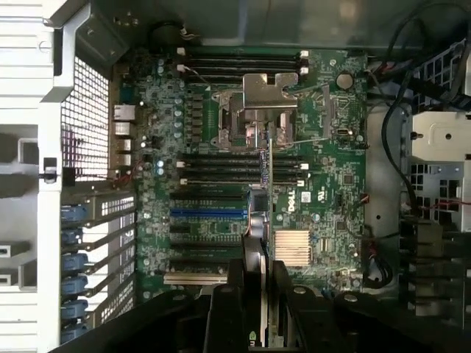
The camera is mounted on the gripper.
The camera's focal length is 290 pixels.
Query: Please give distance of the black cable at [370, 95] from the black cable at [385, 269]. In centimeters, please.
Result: about 21.8 centimetres
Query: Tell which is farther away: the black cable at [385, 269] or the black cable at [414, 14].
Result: the black cable at [385, 269]
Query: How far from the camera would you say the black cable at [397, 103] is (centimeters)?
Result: about 31.3 centimetres
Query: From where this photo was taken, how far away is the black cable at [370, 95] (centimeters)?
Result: about 36.4 centimetres
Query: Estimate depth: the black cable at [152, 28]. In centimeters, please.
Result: about 31.6 centimetres
